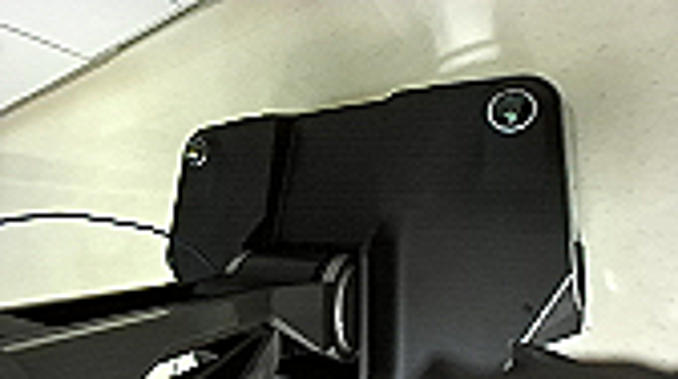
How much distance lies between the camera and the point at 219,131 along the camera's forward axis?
69.8 centimetres

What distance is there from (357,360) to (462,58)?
0.645 m

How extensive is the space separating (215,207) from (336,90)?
17.00 inches

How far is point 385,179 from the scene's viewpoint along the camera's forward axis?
503 millimetres

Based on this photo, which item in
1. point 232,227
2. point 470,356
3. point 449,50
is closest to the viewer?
point 470,356

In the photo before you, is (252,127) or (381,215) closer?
(381,215)

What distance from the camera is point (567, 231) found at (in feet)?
1.360

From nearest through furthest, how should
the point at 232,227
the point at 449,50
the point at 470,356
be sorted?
1. the point at 470,356
2. the point at 232,227
3. the point at 449,50

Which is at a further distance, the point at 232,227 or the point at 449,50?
the point at 449,50

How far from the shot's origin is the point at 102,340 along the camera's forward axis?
22.7 centimetres

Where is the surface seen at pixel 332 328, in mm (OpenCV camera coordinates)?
(-6, 159, 416)

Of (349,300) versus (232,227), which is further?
(232,227)

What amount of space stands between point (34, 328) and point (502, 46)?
0.836 meters

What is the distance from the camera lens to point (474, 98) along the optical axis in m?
0.477

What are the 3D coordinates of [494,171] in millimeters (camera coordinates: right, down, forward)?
(195, -23, 456)

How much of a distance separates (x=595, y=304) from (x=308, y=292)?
0.515 meters

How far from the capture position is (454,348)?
1.424 ft

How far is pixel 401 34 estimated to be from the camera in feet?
2.802

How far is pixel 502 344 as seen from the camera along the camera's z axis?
1.368 ft

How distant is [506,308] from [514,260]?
0.057 m

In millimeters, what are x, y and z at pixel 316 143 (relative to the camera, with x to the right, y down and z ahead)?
(-37, -81, 638)

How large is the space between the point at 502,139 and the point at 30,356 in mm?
477

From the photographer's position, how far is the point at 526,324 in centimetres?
41.2
